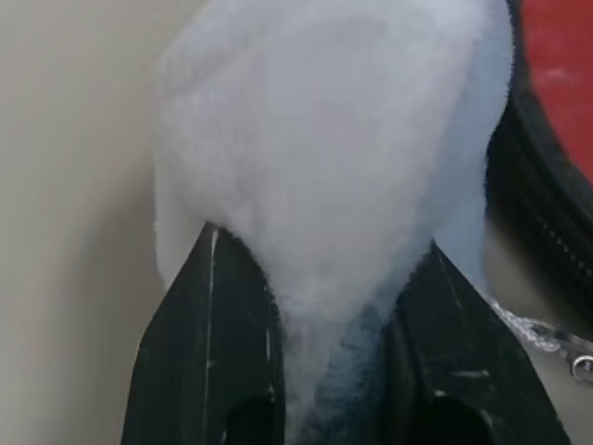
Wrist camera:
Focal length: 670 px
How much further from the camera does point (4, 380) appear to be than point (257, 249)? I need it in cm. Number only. 6.9
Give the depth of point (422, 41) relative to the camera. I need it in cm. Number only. 7.1
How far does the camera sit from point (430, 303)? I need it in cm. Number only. 6.8
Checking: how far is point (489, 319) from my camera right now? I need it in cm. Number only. 6.9
